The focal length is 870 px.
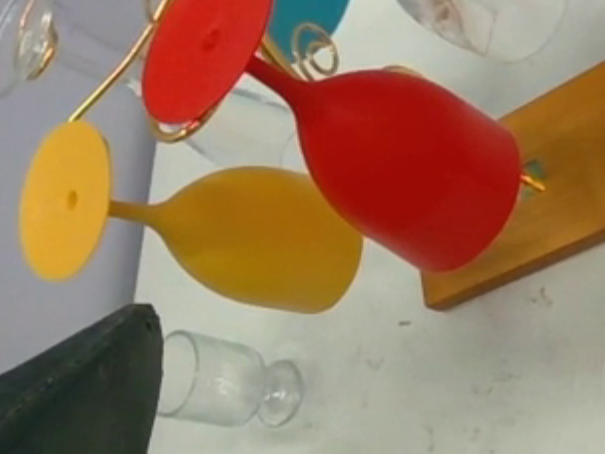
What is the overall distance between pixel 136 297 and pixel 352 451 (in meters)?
0.380

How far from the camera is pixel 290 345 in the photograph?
0.773 metres

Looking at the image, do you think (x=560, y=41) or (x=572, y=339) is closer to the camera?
(x=572, y=339)

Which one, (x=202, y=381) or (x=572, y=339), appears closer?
(x=572, y=339)

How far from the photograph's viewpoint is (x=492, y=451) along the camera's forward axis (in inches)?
23.18

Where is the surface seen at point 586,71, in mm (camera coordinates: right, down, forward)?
(210, -115, 619)

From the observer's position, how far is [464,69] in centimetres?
70.9

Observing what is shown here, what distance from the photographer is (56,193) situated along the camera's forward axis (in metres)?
0.422

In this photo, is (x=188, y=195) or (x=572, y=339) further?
(x=572, y=339)

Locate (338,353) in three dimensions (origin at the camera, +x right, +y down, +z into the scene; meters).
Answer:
(0.032, 0.104, 0.725)

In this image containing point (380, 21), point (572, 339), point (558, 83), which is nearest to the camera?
point (572, 339)

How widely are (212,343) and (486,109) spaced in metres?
0.285

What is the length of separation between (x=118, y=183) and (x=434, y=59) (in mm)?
429

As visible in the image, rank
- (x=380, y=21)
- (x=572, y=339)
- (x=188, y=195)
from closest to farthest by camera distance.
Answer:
(x=188, y=195)
(x=572, y=339)
(x=380, y=21)

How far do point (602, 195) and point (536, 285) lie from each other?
8.2 centimetres

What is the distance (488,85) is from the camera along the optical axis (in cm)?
68.7

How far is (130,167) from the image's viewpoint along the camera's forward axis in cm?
102.3

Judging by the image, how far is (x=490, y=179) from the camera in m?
0.399

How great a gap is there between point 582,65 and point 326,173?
1.054 ft

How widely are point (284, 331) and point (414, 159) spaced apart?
1.403 ft

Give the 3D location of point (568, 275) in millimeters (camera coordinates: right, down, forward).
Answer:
(184, 33, 584)

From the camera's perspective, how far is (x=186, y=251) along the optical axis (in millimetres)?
459

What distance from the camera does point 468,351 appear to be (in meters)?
0.628
